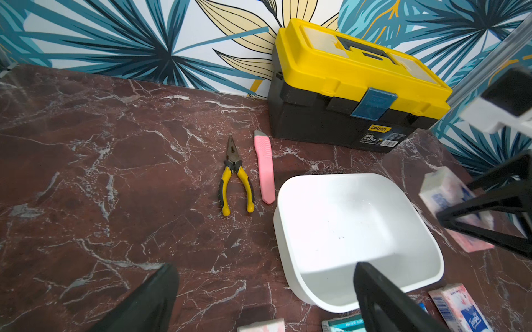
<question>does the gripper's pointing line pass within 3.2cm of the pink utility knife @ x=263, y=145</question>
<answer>no</answer>
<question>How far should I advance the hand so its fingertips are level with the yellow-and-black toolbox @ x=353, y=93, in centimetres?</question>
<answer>28cm</answer>
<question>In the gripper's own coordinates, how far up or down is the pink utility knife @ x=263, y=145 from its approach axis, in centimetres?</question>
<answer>down by 5cm</answer>
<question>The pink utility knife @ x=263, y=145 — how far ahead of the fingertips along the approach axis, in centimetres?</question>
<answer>29cm</answer>
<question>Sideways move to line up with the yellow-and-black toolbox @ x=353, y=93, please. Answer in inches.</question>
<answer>right by 6in</answer>
